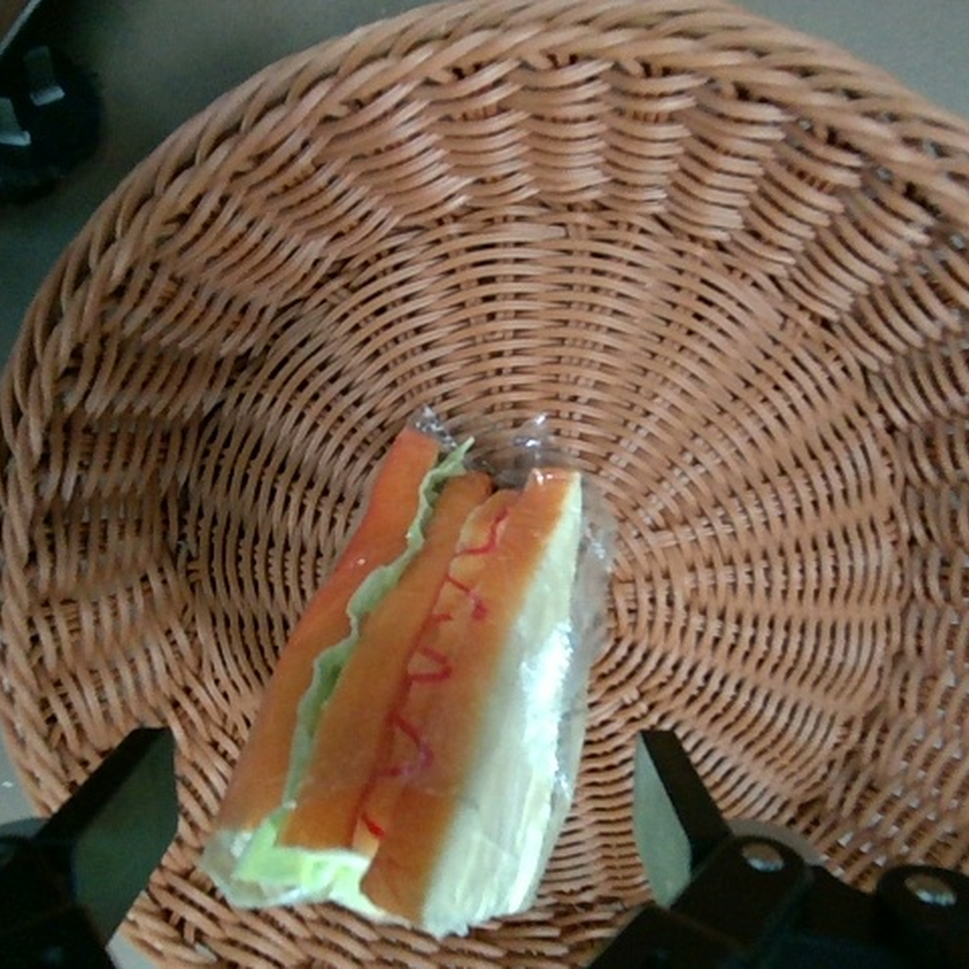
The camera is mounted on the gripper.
Input: Tell me the gap between the fingertips and the sandwich at 422,697. (in mm) A rough figure will do.
Output: Roughly 23 mm.
